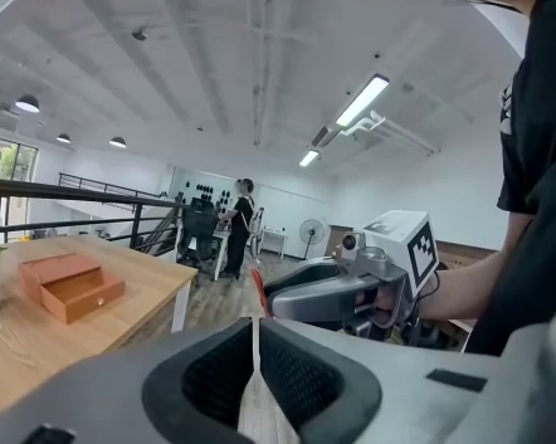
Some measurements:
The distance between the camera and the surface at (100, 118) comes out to 4.22 metres.
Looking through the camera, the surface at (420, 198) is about 2.87 metres away.
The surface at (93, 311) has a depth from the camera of 0.36 metres.
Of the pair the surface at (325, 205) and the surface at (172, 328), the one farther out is the surface at (325, 205).
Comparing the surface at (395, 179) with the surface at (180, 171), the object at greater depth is the surface at (180, 171).
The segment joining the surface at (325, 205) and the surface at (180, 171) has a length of 4.80 metres.
